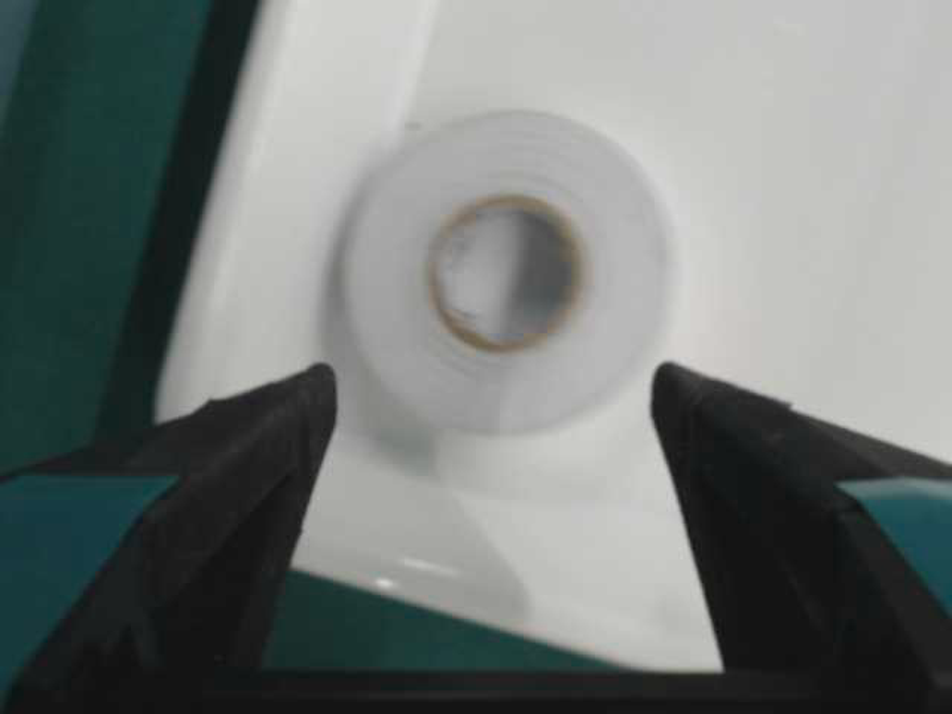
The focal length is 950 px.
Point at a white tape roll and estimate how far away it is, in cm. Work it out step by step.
Location: (507, 253)
Edge pixels: (344, 278), (668, 265)
Apparent size = √((668 − 344)² + (278 − 265)²) = 324 px
Real size ≈ 7.4 cm
Distance = focal length × real size / apparent size = 950 × 7.4 / 324 = 21.7 cm
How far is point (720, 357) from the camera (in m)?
0.225
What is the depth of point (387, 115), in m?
0.238
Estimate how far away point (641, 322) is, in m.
0.212
